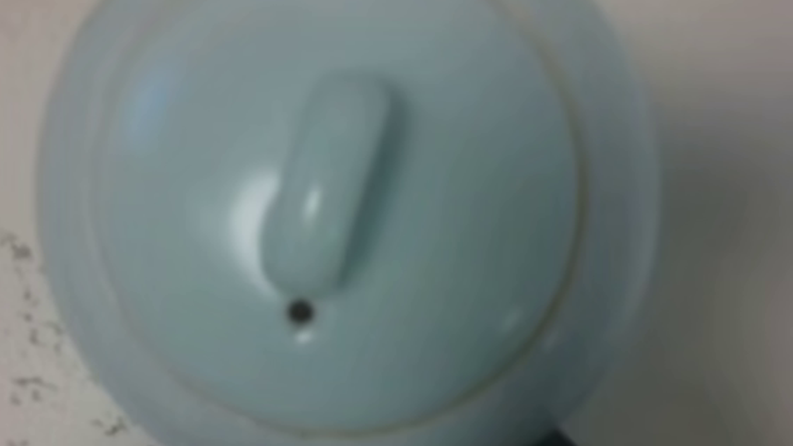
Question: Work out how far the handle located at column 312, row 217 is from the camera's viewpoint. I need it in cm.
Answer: Estimated at 7.2cm.

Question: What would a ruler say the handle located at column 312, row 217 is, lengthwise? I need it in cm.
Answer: Best guess, 2.0cm.

